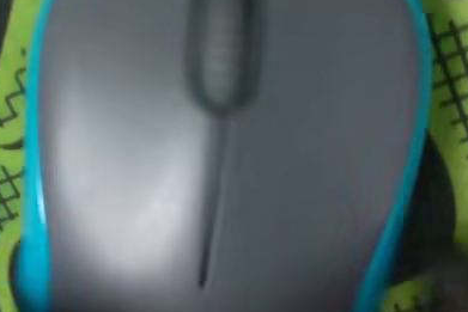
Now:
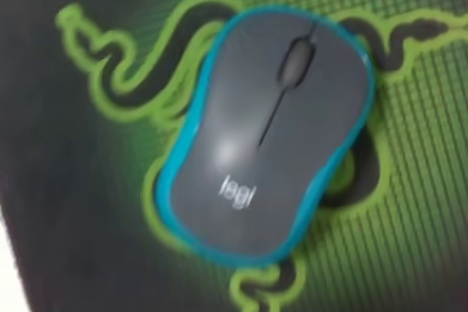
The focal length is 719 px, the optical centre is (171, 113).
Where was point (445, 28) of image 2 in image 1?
out of view
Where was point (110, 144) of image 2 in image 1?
out of view
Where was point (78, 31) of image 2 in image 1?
out of view
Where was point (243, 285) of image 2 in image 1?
out of view
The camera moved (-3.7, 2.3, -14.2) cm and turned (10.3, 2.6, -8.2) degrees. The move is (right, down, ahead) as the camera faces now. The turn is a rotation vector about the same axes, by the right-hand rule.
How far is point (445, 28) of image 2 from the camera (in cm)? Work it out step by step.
In image 1: out of view, so can't triangulate
Estimated depth: about 25.2 cm
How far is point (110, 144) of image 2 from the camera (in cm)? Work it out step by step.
In image 1: out of view, so can't triangulate
Estimated depth: about 27.6 cm
